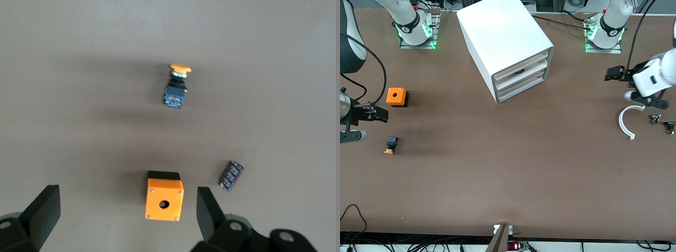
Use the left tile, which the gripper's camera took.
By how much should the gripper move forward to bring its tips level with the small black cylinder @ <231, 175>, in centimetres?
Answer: 33.0cm
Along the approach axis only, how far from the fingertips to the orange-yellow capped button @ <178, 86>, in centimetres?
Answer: 28.9cm
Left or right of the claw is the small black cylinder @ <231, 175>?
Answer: right
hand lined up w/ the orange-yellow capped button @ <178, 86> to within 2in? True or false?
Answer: false
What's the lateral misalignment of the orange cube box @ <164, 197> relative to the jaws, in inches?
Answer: right: 2.0in
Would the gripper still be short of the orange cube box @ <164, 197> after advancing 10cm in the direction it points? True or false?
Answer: true
